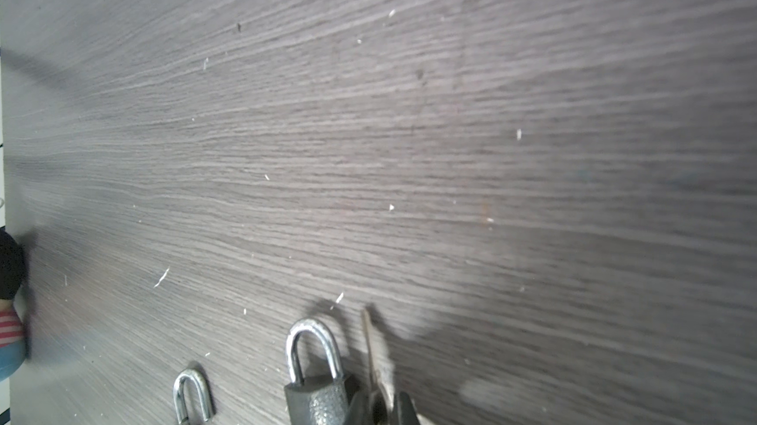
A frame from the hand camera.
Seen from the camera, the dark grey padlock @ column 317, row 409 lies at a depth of 4.2 inches.
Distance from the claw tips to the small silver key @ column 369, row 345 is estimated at 0.8 inches.
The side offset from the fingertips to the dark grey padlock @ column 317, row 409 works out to 0.9 inches to the left.
